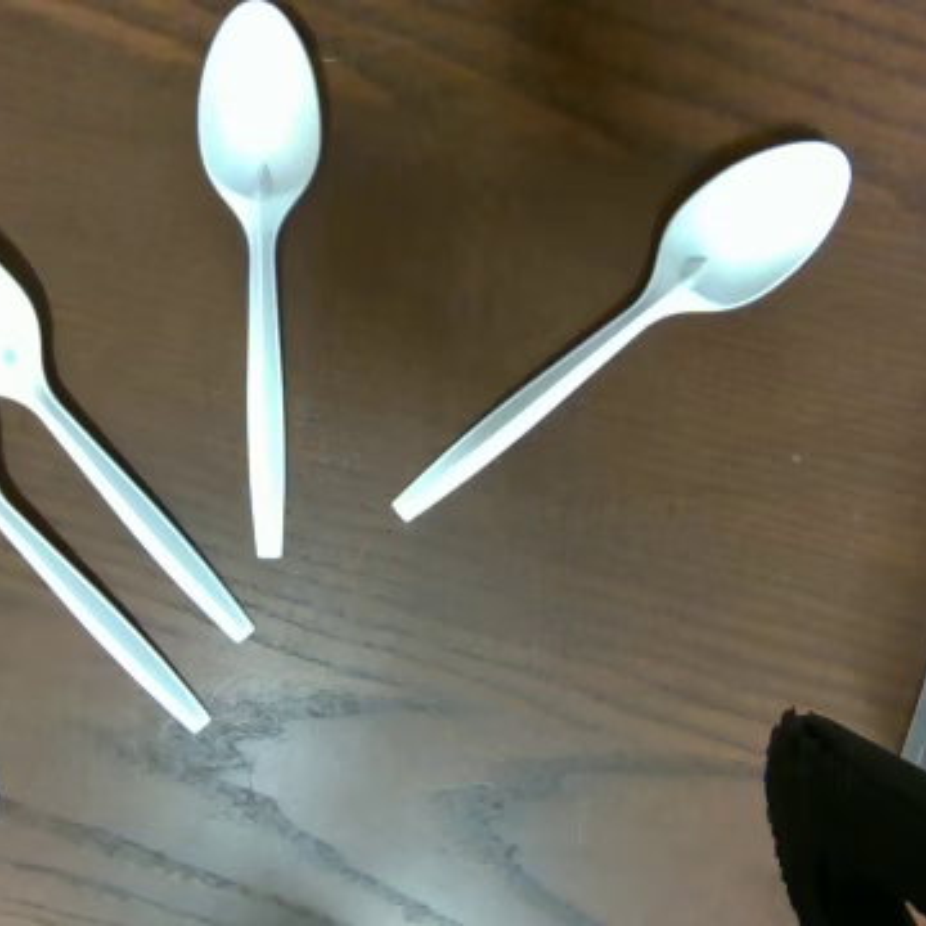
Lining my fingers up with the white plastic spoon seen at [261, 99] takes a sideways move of 1.3 inches left.
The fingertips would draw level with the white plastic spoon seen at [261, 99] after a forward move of 8.1 inches.
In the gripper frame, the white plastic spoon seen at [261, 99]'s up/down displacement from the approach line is 2.4 inches up.
